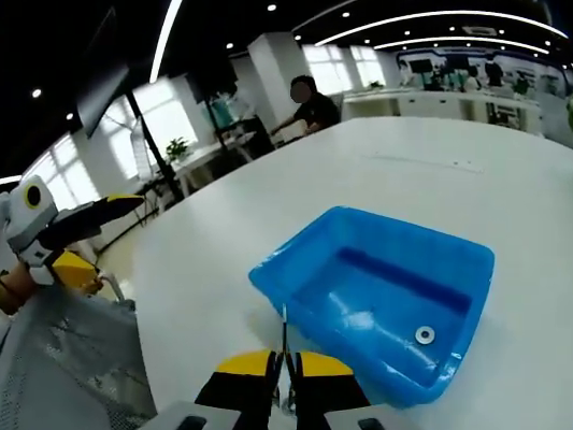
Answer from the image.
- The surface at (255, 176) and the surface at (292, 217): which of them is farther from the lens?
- the surface at (255, 176)
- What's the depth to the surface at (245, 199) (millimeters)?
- 508 mm
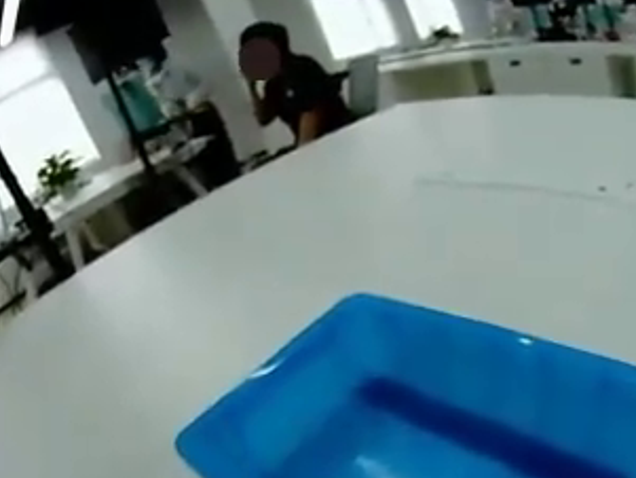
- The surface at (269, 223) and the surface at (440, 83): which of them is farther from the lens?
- the surface at (440, 83)
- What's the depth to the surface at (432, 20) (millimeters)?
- 6026 mm
